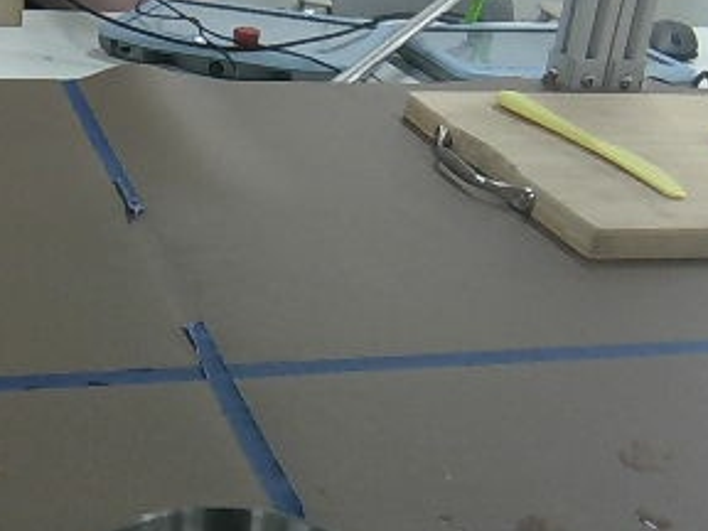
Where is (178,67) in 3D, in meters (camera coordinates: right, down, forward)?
(-0.189, -0.214, 1.223)

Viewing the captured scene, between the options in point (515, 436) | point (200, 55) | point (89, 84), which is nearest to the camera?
point (515, 436)

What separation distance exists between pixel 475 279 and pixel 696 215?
14.1 cm

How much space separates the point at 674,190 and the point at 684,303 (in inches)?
4.30

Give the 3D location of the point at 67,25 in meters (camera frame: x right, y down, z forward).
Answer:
(-0.343, -0.289, 1.349)

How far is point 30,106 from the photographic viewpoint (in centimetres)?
69.7

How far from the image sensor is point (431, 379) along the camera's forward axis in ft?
1.47

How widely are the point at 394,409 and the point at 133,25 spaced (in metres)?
0.92

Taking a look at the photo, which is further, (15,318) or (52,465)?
(15,318)

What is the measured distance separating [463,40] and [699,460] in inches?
39.32

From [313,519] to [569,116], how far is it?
46.8cm

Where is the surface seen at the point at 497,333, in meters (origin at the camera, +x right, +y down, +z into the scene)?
(0.059, 0.029, 0.493)

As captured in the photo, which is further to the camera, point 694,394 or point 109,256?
point 109,256

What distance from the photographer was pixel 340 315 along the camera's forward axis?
1.598ft

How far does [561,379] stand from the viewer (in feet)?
1.52

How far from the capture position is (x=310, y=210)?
1.963 feet

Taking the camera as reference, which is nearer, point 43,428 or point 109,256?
point 43,428

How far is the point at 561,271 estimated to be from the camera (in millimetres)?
566

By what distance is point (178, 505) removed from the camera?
13.71 inches

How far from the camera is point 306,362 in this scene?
17.48 inches

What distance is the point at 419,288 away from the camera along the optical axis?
525 mm

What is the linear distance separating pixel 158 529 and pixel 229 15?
121.7cm

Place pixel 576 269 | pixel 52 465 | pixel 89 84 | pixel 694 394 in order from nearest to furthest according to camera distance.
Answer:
pixel 52 465 → pixel 694 394 → pixel 576 269 → pixel 89 84
